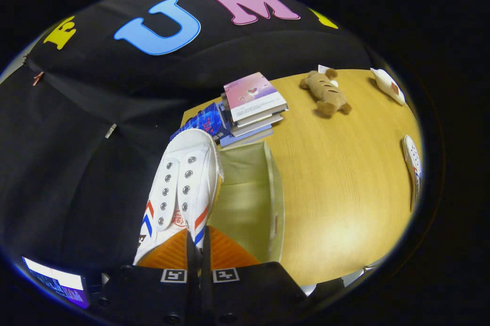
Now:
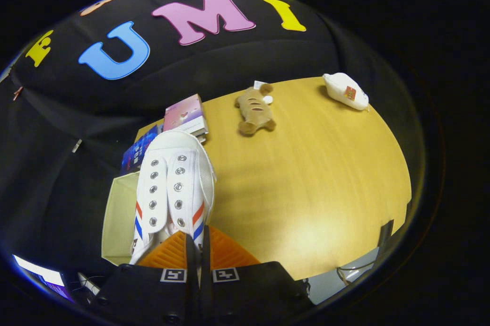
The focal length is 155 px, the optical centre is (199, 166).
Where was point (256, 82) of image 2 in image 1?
[320, 67]
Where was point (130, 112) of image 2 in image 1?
[174, 93]
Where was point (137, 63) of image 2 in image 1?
[187, 38]
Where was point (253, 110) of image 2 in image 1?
[329, 92]
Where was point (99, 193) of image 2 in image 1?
[135, 184]
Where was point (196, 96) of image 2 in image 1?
[258, 74]
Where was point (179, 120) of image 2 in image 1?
[249, 96]
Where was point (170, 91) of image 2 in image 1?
[224, 70]
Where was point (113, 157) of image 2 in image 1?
[153, 143]
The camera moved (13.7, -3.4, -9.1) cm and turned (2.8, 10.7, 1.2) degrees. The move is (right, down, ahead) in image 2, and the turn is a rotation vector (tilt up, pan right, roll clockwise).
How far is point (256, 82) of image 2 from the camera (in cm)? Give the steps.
Same point in image 1: (320, 67)
Lens distortion: too large to triangulate
Depth by eye ≈ 47.8 cm
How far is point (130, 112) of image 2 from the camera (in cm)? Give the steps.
Same point in image 1: (174, 93)
Lens distortion: too large to triangulate
Depth by eye ≈ 75.4 cm
